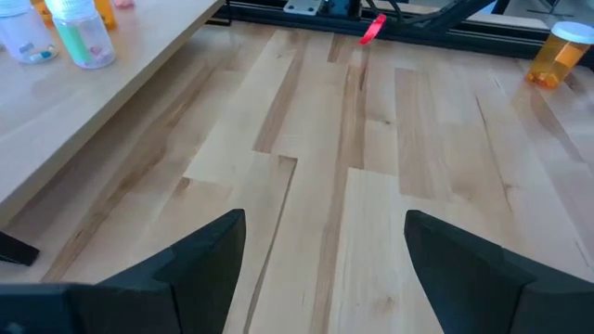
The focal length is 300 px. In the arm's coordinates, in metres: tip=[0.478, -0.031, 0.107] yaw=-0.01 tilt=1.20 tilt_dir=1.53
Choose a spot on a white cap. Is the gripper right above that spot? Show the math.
White cap: pixel (574, 32)
Going straight down, the gripper lands at: (304, 323)
Error right in the picture ≈ 0.299 m
Error up in the picture ≈ 0.287 m
Picture right, in the arm's axes = (cos(yaw), sin(yaw)) = (cos(-0.01), sin(-0.01)) = (1.000, -0.010)
Picture up, in the arm's axes = (-sin(yaw), cos(yaw)) = (0.010, 1.000)
Move = error right × picture right + error up × picture up = 0.299 × (1.000, -0.010) + 0.287 × (0.010, 1.000) = (0.302, 0.284) m
New position = tip + move = (0.478, -0.031) + (0.302, 0.284) = (0.780, 0.253) m
Distance to move = √(0.302² + 0.284²) = 0.415 m
Lined up (within 0.02 m)? 0.415 ≥ 0.02, so no
